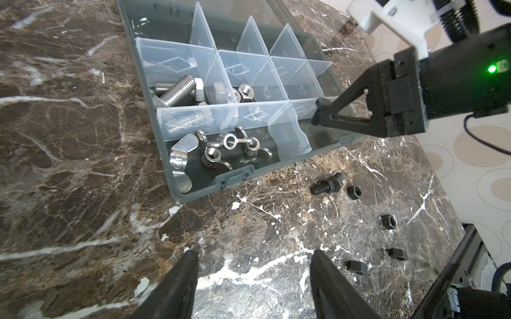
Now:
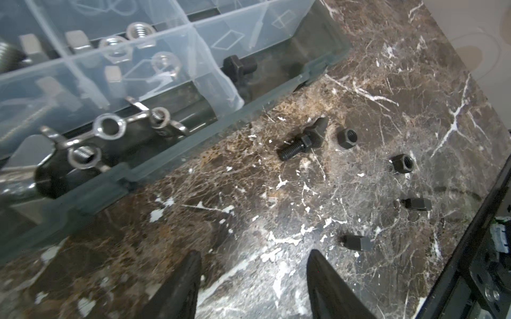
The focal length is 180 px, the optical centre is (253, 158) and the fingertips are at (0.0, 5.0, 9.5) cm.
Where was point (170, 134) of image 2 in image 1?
[254, 155]
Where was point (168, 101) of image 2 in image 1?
[250, 134]
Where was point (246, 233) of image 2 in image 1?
[286, 237]
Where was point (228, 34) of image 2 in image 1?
[299, 107]
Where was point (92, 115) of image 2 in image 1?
[216, 131]
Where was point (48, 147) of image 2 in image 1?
[196, 143]
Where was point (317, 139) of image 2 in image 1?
[338, 186]
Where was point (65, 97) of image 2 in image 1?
[209, 118]
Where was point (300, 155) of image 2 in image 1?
[323, 194]
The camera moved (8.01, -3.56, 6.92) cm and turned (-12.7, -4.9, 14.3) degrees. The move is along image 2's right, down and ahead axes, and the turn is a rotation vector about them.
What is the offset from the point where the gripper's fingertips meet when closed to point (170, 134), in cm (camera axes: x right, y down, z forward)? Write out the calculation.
Match in image 1: (254, 155)
Lens distortion: small
With the camera's turn undone = (254, 155) rotated by (12.7, 4.9, -14.3) degrees = (264, 112)
Disparity in x = 264 - 170 = 94 px
Pixels from centre = 264 - 253 = 11 px
Depth = (focal length * move right - pixels from centre * move ahead) / disparity = (180 * 8.01 - 11 * 6.92) / 94 = (1441.8 - 76.12) / 94 = 1365.68 / 94 = 14.5 cm
Right of the camera = (x - centre x) * depth / focal length = (170 - 253) * 14.5 / 180 = -6.7 cm
Down from the camera = (y - centre y) * depth / focal length = (134 - 158) * 14.5 / 180 = -1.9 cm
From the fingertips = (right, down, depth) - fingertips = (-6.7, -1.9, 14.5) - (0.0, 5.0, 9.5) = (-6.7, -6.9, 5.0) cm
Between the fingers? no
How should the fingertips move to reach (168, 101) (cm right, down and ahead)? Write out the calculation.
Match in image 1: (250, 134)
Lens distortion: small
With the camera's turn undone = (250, 134) rotated by (12.7, 4.9, -14.3) degrees = (254, 91)
Disparity in x = 254 - 168 = 86 px
Pixels from centre = 254 - 253 = 1 px
Depth = (focal length * move right - pixels from centre * move ahead) / disparity = (180 * 8.01 - 1 * 6.92) / 86 = (1441.8 - 6.92) / 86 = 1434.88 / 86 = 16.7 cm
Right of the camera ≈ -7.9 cm
Down from the camera ≈ -5.0 cm
From the fingertips = (right, down, depth) - fingertips = (-7.9, -5.0, 16.7) - (0.0, 5.0, 9.5) = (-7.9, -10.0, 7.2) cm
Between the fingers? no
